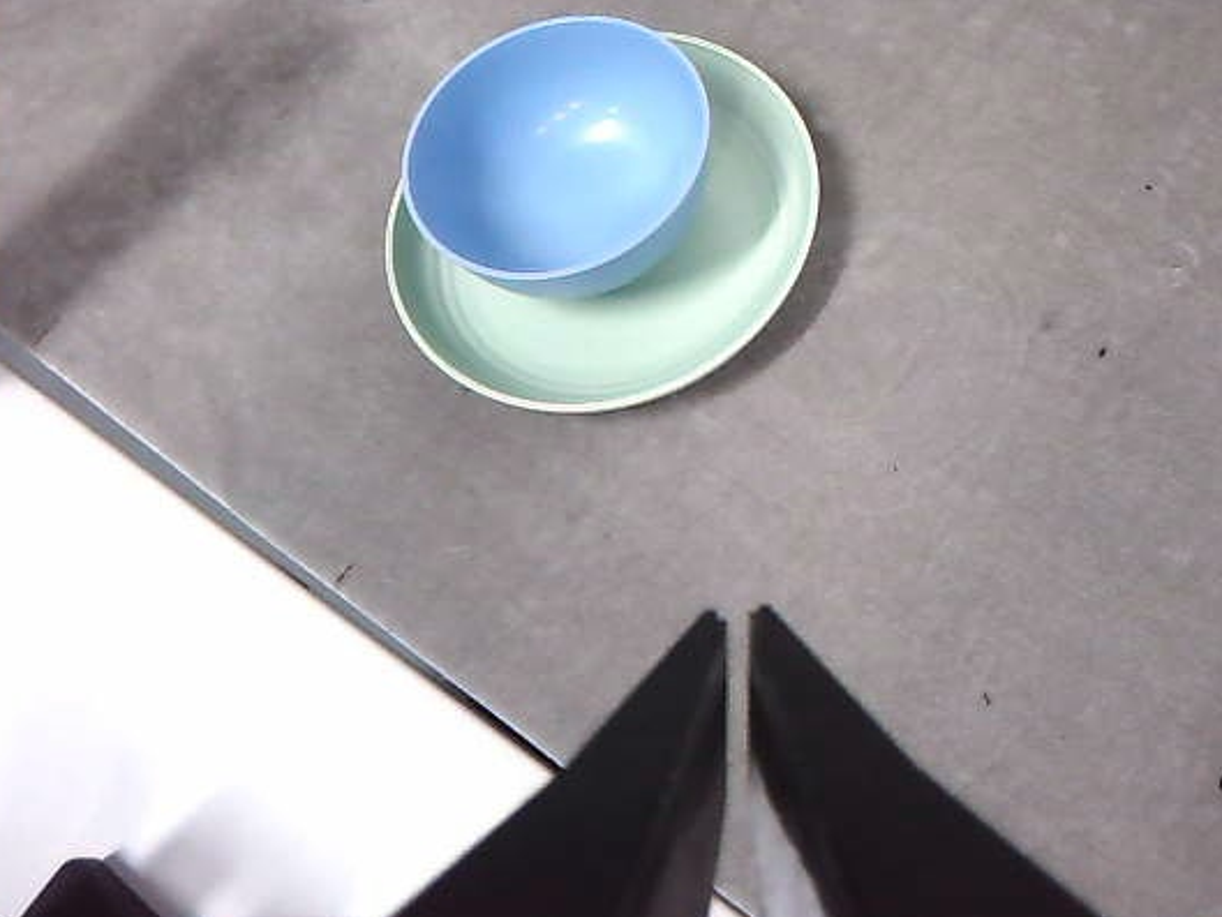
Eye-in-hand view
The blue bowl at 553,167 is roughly 12.9 cm across.
